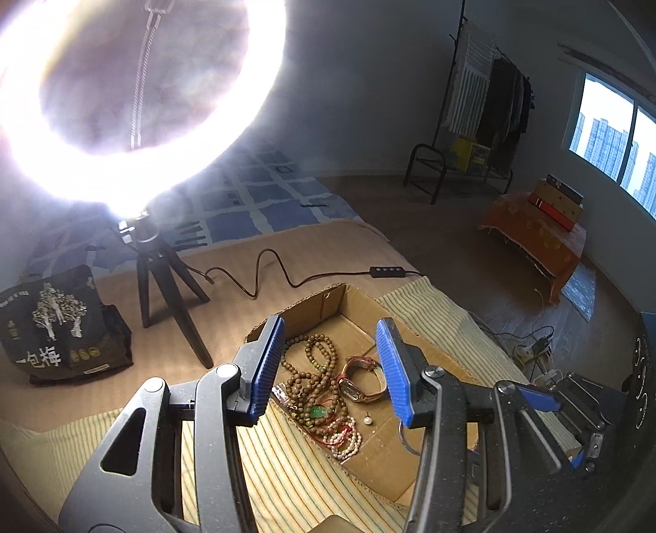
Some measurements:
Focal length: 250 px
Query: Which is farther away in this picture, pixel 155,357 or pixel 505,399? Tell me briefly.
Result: Looks like pixel 155,357.
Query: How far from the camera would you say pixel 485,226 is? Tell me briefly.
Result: 1.41 meters.
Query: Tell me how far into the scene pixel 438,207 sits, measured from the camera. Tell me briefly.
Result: About 1.66 meters from the camera.
